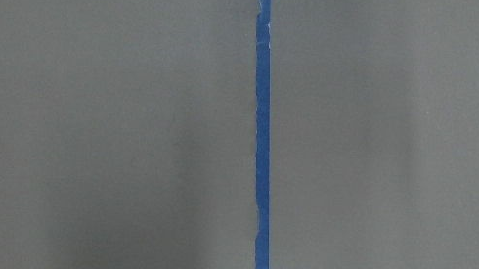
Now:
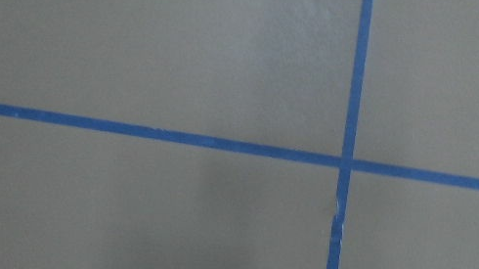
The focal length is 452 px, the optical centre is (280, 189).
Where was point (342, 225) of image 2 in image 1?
[268, 25]
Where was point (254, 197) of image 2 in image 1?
[161, 6]
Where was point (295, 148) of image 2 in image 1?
out of view
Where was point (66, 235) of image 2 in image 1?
out of view
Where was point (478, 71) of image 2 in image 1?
out of view
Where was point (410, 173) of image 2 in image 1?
out of view
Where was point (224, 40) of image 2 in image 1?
out of view
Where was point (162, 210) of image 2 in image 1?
[57, 38]
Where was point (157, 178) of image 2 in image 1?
[44, 0]
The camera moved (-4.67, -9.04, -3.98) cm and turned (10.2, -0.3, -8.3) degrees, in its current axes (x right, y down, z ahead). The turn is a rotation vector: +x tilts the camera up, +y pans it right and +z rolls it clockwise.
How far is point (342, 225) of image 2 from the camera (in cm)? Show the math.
In image 1: (268, 25)
Lens distortion: small
Corrected for the turn = (268, 25) rotated by (-10.2, 0.3, 8.3) degrees = (288, 111)
Disparity in y = 111 − 225 = -114 px
Pixels from centre = 111 − 189 = -78 px
Depth = (focal length × move down − pixels from centre × move ahead) ÷ disparity = (452 × (-9.04) − (-78) × (-3.98)) ÷ (-114) = (-4086.08 − 310.44) ÷ (-114) = -4396.52 ÷ (-114) = 38.6 cm
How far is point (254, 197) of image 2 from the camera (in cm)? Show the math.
In image 1: (161, 6)
Lens distortion: small
Corrected for the turn = (161, 6) rotated by (-10.2, 0.3, 8.3) degrees = (191, 80)
Disparity in y = 80 − 197 = -117 px
Pixels from centre = 80 − 189 = -109 px
Depth = (focal length × move down − pixels from centre × move ahead) ÷ disparity = (452 × (-9.04) − (-109) × (-3.98)) ÷ (-117) = (-4086.08 − 433.82) ÷ (-117) = -4519.9 ÷ (-117) = 38.6 cm
